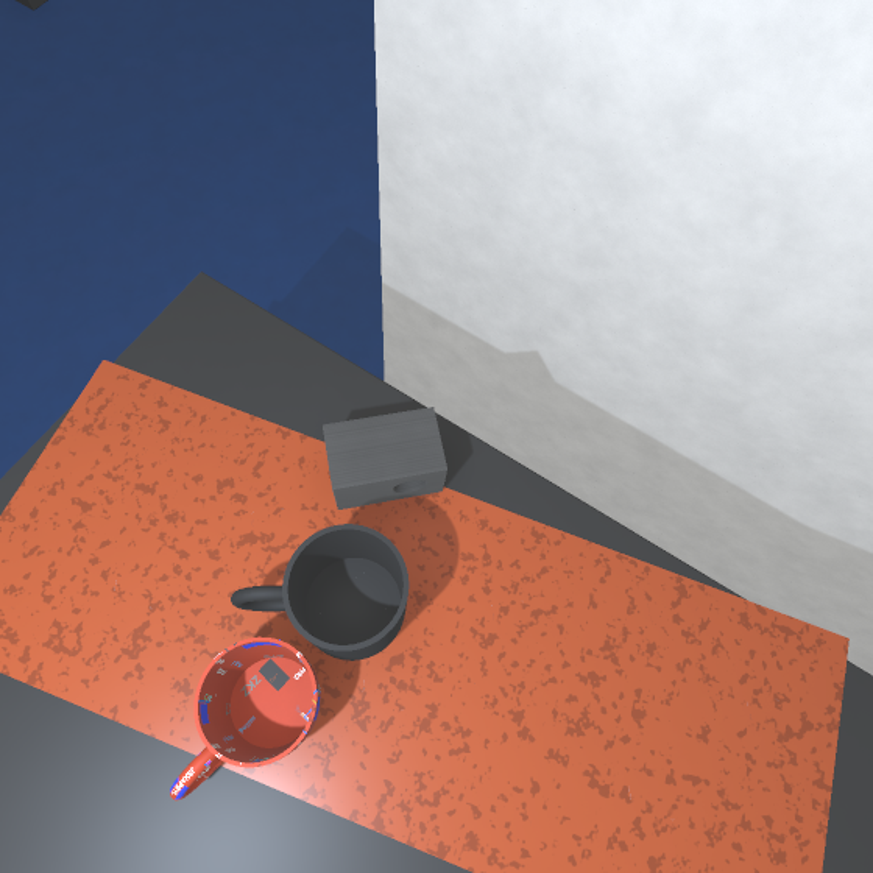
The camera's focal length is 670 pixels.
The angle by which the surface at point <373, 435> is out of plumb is 90°.
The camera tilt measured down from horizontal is 67°.
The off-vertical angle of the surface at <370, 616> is 90°.
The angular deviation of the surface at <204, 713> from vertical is 3°.
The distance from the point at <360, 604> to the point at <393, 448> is 12.7 centimeters.
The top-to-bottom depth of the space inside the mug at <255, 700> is 6.9 centimeters.
